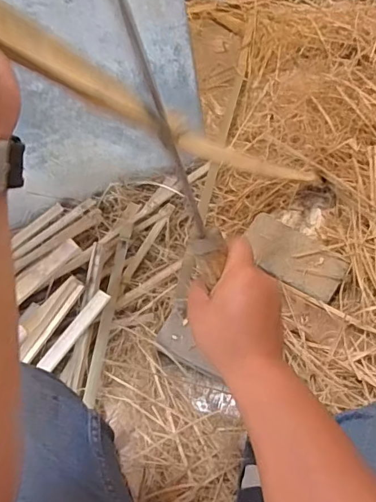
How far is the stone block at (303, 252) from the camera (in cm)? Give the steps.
Opposite edges: (245, 231), (343, 283)
Physical size: about 21.3 cm
Apparent size = sqrt((343 - 245)^2 + (283 - 231)^2) = 111 px
Focal length: about 450 px
Distance = focal length * physical size / apparent size = 450 * 21.3 / 111 = 86.4 cm
